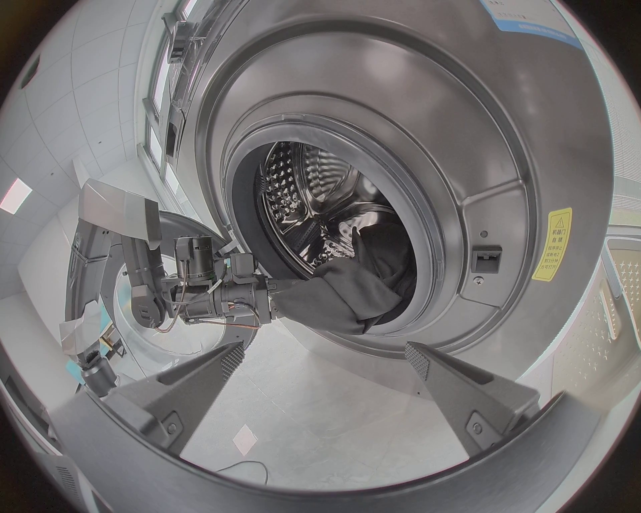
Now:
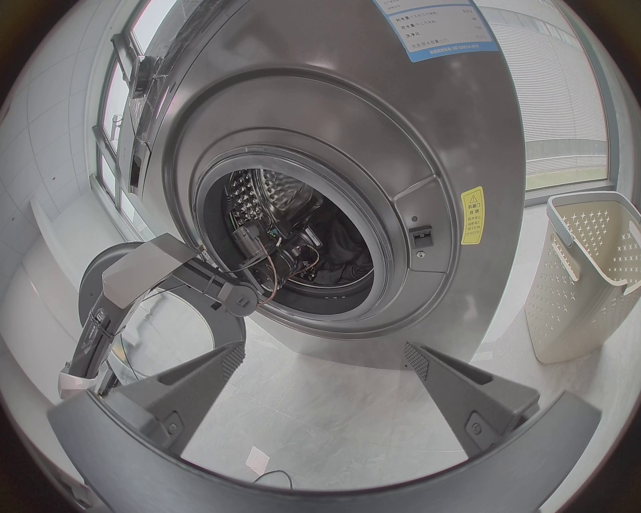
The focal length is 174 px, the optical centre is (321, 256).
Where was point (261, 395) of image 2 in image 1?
[262, 383]
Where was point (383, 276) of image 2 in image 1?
[425, 297]
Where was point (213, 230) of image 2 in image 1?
[242, 211]
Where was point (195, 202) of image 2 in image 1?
[225, 176]
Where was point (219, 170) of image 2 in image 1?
[252, 143]
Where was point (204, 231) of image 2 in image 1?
[232, 210]
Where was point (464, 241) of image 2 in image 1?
[535, 276]
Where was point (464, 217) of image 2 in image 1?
[545, 245]
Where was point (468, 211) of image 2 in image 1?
[551, 237]
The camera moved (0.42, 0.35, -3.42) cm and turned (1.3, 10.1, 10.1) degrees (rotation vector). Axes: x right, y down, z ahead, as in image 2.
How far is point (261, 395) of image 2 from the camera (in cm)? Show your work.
Match in image 1: (262, 383)
Lens distortion: too large to triangulate
Estimated depth ~ 54.9 cm
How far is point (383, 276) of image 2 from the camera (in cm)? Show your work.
Match in image 1: (425, 297)
Lens distortion: too large to triangulate
Estimated depth ~ 19.8 cm
